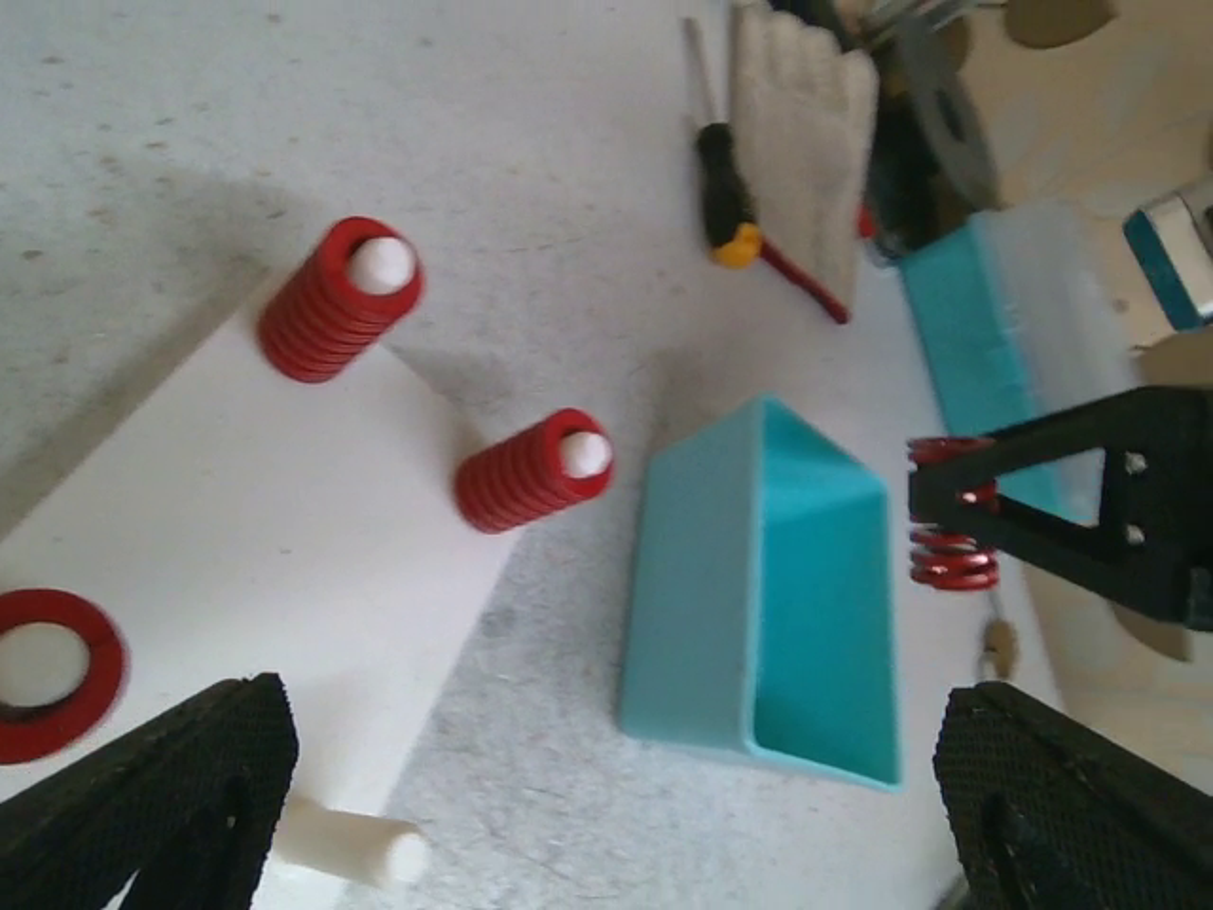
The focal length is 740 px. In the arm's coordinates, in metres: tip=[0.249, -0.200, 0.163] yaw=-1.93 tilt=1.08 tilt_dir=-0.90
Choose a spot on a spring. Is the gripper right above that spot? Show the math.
Spring: at (950, 560)
Where the gripper would land: (225, 755)
Gap right in the picture ≈ 0.163 m
Gap up in the picture ≈ 0.058 m
Picture right, in the arm's axes = (cos(yaw), sin(yaw)) = (cos(-1.93), sin(-1.93)) = (-0.352, -0.936)
Picture up, in the arm's axes = (-sin(yaw), cos(yaw)) = (0.936, -0.352)
Move = gap right × picture right + gap up × picture up = 0.163 × (-0.352, -0.936) + 0.058 × (0.936, -0.352) = (-0.003, -0.173) m
New position = tip + move = (0.249, -0.200) + (-0.003, -0.173) = (0.246, -0.373) m
Length of the move = √((-0.003)² + (-0.173)²) = 0.173 m
Lined up (within 0.02 m)? 0.173 ≥ 0.02, so no
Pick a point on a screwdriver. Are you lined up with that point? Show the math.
Screwdriver: at (726, 203)
Where the gripper would land: (225, 755)
Gap right in the picture ≈ 0.211 m
Gap up in the picture ≈ 0.311 m
Picture right, in the arm's axes = (cos(yaw), sin(yaw)) = (cos(-1.93), sin(-1.93)) = (-0.352, -0.936)
Picture up, in the arm's axes = (-sin(yaw), cos(yaw)) = (0.936, -0.352)
Move = gap right × picture right + gap up × picture up = 0.211 × (-0.352, -0.936) + 0.311 × (0.936, -0.352) = (0.217, -0.307) m
New position = tip + move = (0.249, -0.200) + (0.217, -0.307) = (0.466, -0.507) m
Length of the move = √(0.217² + (-0.307)²) = 0.376 m
Lined up (within 0.02 m)? 0.376 ≥ 0.02, so no
